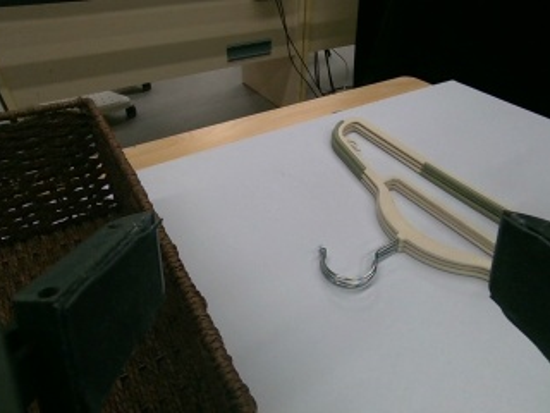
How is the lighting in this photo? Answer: Rather dim
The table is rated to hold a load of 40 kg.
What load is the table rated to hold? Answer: 40 kg
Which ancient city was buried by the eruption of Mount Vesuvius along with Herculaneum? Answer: Pompeii
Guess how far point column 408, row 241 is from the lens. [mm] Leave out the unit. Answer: 347
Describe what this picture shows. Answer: A stack of cream clothes hangers lies on a white-topped table beside a brown woven basket, with dark gripper fingers at the edges.
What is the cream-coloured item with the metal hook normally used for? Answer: It is used for hanging up clothes.
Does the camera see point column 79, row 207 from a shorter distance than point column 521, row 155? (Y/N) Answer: Y
